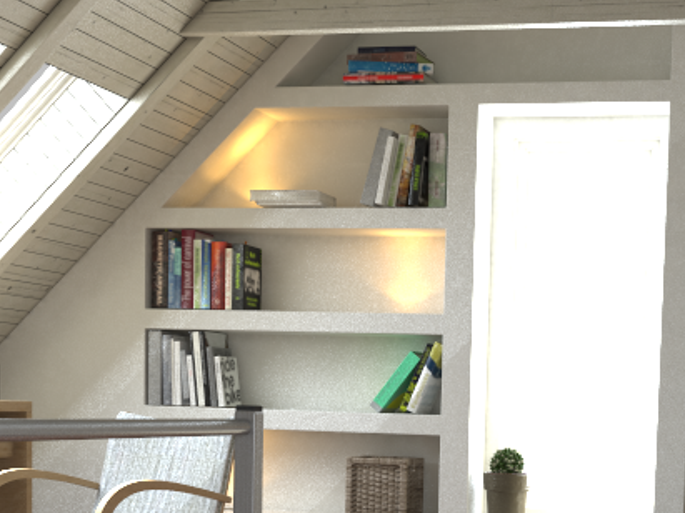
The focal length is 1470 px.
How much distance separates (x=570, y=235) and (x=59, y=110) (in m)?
1.66

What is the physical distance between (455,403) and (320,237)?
0.80 metres

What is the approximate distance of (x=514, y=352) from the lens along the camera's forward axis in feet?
16.1

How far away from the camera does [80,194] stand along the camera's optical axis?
15.9ft

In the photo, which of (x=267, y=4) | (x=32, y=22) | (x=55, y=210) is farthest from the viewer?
(x=55, y=210)

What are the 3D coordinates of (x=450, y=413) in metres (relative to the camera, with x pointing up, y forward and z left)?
(-0.49, 4.68, -0.34)

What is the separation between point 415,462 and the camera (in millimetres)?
4765

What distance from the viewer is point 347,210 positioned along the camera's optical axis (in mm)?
4861

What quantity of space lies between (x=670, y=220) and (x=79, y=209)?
1867mm

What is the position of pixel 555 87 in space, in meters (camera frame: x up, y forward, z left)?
(0.52, 4.67, -0.66)

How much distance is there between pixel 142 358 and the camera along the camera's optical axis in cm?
506

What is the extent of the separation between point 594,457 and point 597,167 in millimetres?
964

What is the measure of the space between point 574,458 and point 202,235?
146cm

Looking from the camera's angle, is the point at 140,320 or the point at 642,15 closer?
the point at 642,15

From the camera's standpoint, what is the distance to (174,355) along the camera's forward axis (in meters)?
5.03

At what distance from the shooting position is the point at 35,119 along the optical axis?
15.4ft

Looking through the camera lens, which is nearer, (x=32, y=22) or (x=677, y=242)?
(x=32, y=22)

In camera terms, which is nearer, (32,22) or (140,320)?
(32,22)

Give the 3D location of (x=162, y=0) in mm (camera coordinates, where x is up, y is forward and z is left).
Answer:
(682, 4342, 482)

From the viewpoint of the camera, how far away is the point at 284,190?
16.1 ft

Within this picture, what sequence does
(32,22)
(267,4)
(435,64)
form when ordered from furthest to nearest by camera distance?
(435,64), (267,4), (32,22)

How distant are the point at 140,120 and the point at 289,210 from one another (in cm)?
56

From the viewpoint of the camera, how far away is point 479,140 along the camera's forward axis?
4.76 meters
